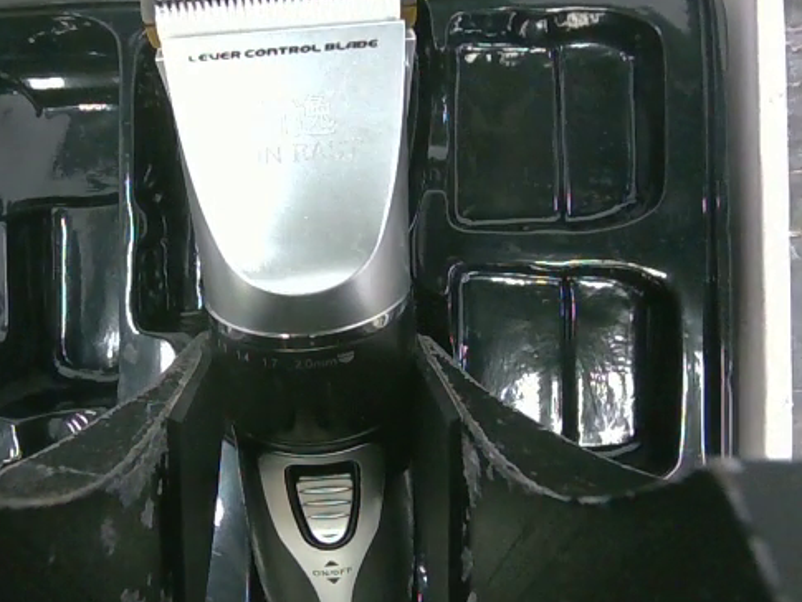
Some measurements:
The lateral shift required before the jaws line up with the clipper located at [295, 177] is 3 millimetres to the left.
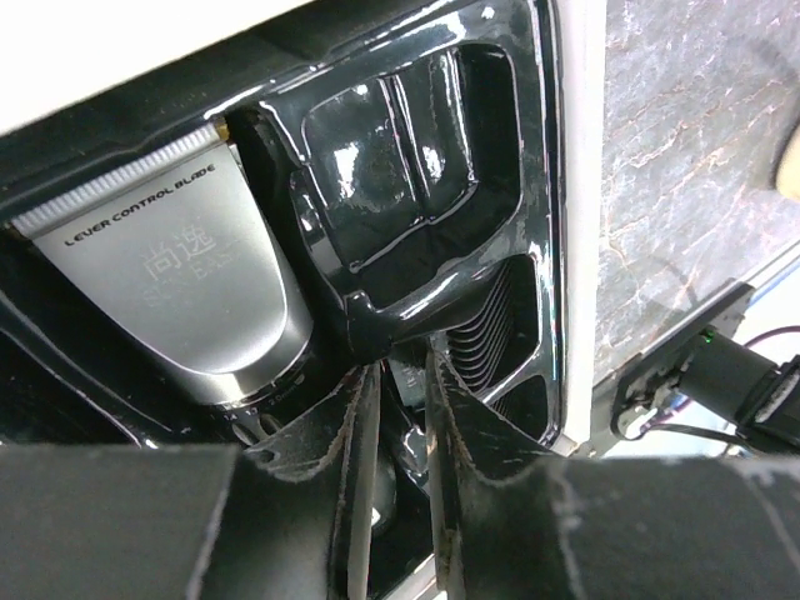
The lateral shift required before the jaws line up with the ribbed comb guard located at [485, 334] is 26 millimetres to the right.
